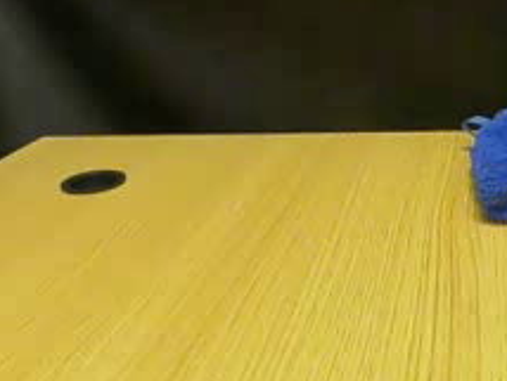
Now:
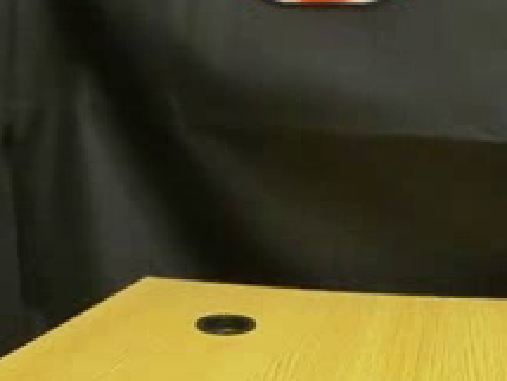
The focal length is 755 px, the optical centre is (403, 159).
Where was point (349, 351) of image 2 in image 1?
[215, 206]
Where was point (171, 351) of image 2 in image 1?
[28, 220]
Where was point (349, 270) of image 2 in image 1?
[254, 114]
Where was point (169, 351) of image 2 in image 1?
[25, 220]
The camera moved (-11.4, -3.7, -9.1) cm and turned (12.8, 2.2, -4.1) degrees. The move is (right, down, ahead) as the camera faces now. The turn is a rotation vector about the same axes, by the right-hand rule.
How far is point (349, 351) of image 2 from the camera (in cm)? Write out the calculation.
In image 1: (215, 206)
Lens distortion: too large to triangulate
Depth by eye ≈ 56.8 cm
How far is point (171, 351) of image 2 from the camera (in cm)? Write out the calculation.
In image 1: (28, 220)
Lens distortion: too large to triangulate
Depth by eye ≈ 54.4 cm
